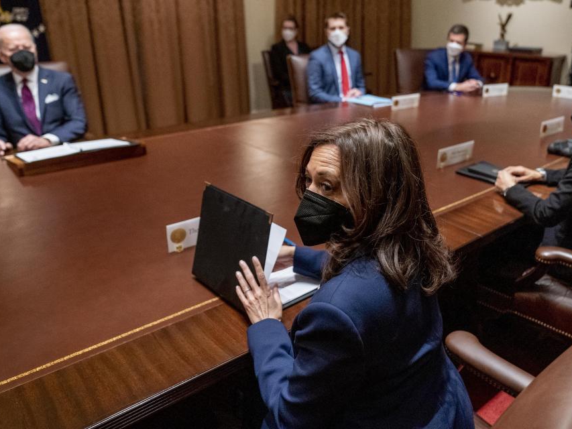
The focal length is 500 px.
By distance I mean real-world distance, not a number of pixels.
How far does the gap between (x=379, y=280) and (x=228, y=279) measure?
39 cm

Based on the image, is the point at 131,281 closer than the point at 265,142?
Yes

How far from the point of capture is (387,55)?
19.8 feet

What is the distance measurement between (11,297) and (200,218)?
43cm

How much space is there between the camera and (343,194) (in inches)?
32.0

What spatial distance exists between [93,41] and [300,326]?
3934 mm

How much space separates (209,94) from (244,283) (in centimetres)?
414

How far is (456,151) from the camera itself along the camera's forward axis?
2.00 m

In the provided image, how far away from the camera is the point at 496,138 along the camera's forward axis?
2.37 m

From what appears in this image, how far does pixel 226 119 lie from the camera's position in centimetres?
266

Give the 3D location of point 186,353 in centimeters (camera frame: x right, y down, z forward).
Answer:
(-18, 25, 92)

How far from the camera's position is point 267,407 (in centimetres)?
91

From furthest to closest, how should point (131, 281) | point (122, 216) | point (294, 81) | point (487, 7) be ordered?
1. point (487, 7)
2. point (294, 81)
3. point (122, 216)
4. point (131, 281)

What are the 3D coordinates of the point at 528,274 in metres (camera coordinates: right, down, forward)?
(0.74, 0.18, 1.52)

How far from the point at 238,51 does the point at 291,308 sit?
4260 mm

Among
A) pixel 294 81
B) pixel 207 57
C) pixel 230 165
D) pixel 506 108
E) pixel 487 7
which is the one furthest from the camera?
pixel 487 7

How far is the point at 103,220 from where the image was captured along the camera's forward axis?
1.47m

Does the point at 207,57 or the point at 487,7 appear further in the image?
the point at 487,7

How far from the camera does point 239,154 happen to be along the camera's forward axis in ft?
6.82

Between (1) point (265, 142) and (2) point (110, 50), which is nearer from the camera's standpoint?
(1) point (265, 142)

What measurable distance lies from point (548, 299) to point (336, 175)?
1.03 metres

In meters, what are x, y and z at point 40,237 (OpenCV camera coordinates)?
(-0.66, 0.06, 1.36)

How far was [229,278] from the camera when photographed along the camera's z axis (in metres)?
1.06
